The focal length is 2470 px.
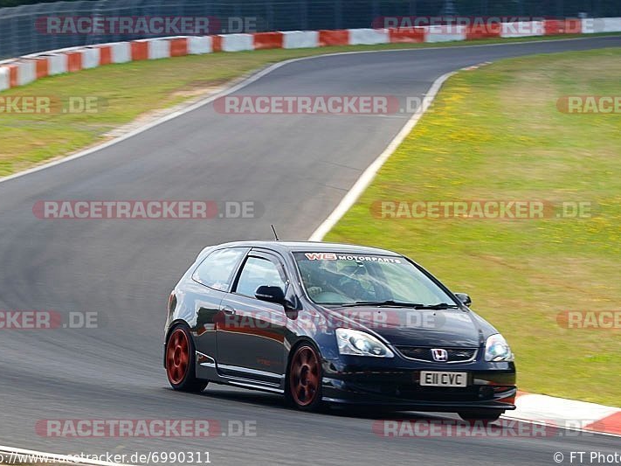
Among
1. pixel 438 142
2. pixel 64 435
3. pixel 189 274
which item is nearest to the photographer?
pixel 64 435

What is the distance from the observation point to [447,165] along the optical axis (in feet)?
157

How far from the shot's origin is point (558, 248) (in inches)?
1431

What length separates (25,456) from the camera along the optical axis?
14.3 metres

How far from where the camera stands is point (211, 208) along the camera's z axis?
39667mm

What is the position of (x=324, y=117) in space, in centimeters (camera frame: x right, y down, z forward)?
(33, -275, 5878)

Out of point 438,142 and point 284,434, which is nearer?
point 284,434

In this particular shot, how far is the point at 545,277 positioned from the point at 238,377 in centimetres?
1261

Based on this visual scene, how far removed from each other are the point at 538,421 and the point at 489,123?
120 ft

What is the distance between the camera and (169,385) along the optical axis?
890 inches

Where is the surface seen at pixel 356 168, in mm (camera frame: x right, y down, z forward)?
(876, -1222, 46683)

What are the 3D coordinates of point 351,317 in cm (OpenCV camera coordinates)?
(32, 66, 1920)

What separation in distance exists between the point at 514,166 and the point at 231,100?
1527 cm

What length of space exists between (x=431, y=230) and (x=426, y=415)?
17.6m

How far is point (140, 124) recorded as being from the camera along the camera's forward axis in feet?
187

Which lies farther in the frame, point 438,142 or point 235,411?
point 438,142

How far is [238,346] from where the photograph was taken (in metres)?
21.0

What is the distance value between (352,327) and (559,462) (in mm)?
3642

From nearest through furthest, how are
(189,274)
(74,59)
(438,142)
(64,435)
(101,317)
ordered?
(64,435)
(189,274)
(101,317)
(438,142)
(74,59)

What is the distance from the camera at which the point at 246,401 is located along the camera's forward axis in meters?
21.0

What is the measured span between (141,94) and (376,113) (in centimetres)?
776

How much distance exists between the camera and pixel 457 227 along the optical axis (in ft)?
126
